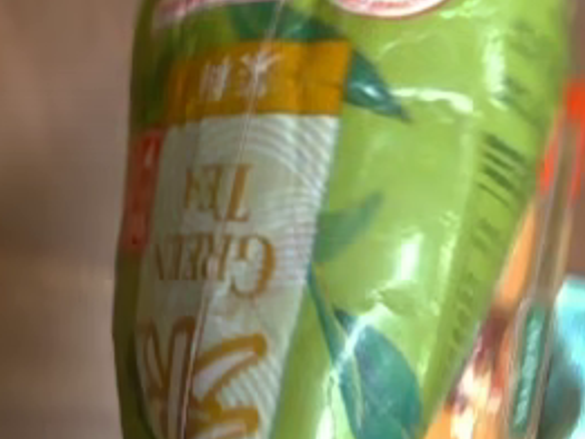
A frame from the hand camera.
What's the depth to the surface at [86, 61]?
The surface at [86, 61] sits about 14.5 in away.
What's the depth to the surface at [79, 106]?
The surface at [79, 106] sits about 14.3 in away.
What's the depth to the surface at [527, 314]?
The surface at [527, 314] sits about 15.3 in away.
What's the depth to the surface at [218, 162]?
The surface at [218, 162] sits about 2.8 in away.
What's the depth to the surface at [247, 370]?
The surface at [247, 370] sits about 2.5 in away.
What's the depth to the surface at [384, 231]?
The surface at [384, 231] sits about 2.6 in away.
